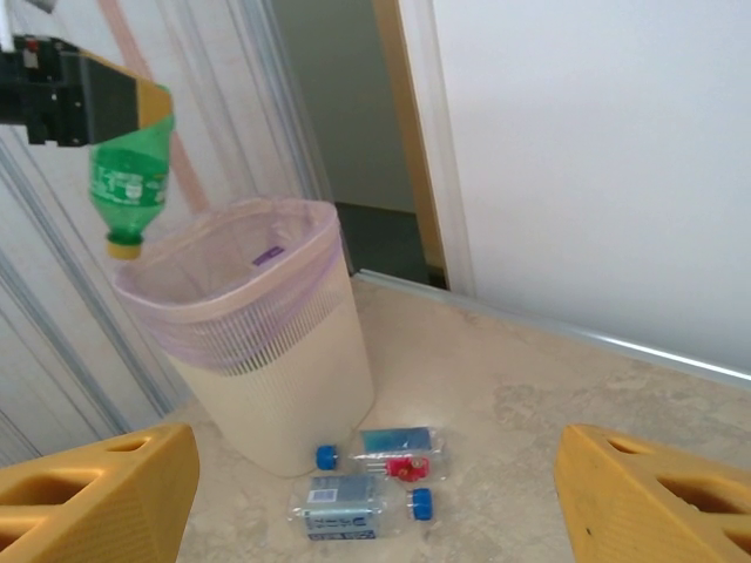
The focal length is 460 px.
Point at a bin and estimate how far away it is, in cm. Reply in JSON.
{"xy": [282, 375], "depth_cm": 52.4}
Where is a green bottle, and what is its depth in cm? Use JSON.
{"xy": [130, 188], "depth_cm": 38.0}
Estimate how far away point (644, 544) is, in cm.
6.5
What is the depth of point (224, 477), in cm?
64.2
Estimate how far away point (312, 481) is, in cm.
53.9
